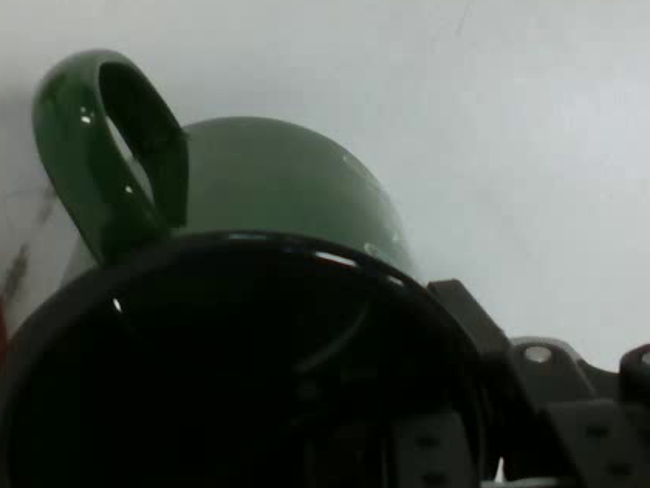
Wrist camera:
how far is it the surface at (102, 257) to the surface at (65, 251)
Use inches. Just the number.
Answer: 5.1
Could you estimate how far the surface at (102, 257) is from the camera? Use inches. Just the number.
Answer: 5.6
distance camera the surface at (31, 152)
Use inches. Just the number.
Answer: 10.3
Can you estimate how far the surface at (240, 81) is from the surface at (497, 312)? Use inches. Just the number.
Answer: 3.9
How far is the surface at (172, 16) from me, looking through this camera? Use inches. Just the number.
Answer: 10.2
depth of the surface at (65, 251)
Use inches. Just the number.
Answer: 10.5
